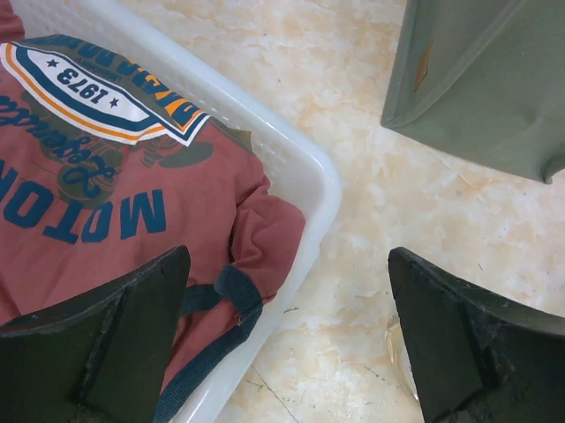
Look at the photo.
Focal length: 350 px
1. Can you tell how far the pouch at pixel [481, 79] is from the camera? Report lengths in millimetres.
287 millimetres.
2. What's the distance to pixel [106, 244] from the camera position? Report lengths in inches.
7.8 inches.
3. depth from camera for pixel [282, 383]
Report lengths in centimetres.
30.0 centimetres.
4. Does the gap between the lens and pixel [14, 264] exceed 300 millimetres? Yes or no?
No.
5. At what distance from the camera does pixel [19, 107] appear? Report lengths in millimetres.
211 millimetres.
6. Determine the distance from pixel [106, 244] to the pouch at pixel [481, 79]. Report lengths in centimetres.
31.1 centimetres.
